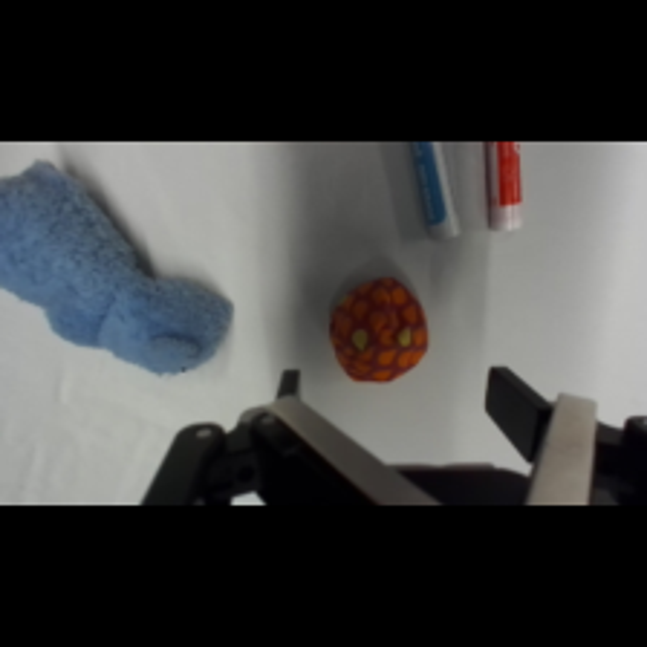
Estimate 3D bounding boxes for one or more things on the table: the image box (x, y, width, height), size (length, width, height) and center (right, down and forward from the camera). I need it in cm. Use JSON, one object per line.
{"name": "orange patterned ball", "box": [332, 277, 95, 104], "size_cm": [6.1, 5.7, 4.9], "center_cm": [3.5, 0.2, 23.4]}

